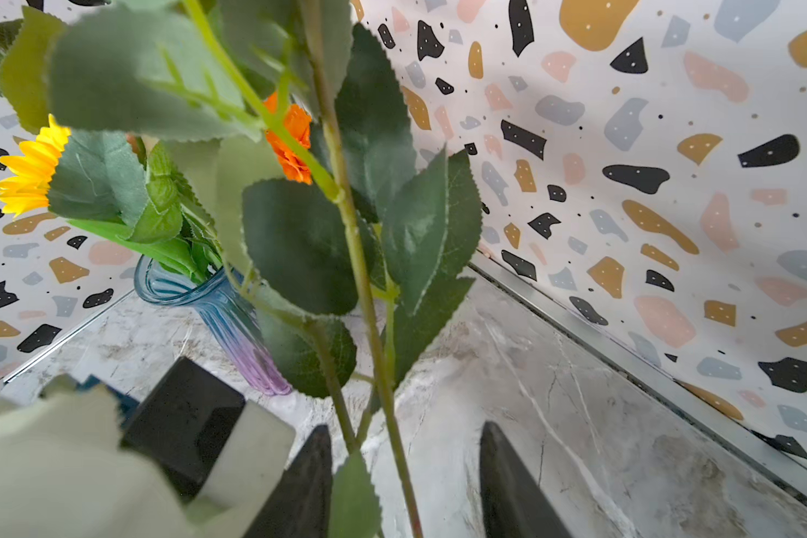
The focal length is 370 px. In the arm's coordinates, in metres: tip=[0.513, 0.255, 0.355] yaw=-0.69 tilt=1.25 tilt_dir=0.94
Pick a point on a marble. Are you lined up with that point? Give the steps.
Marble: at (651, 496)
Spot straight below the gripper: below the image
Gap right in the image ~ 0.171 m
Gap up in the image ~ 0.047 m
Image right, in the arm's axes = (cos(yaw), sin(yaw)) = (cos(-0.69), sin(-0.69)) = (0.771, -0.637)
Image up, in the arm's axes = (-sin(yaw), cos(yaw)) = (0.637, 0.771)
Move = gap right * image right + gap up * image up = 0.171 * (0.771, -0.637) + 0.047 * (0.637, 0.771) = (0.162, -0.073) m
Target = tip + move = (0.513, 0.255) + (0.162, -0.073) = (0.675, 0.182) m
Length of the move = sqrt(0.162**2 + (-0.073)**2) = 0.178 m
Lined up (within 0.02 m)? 0.178 >= 0.02, so no
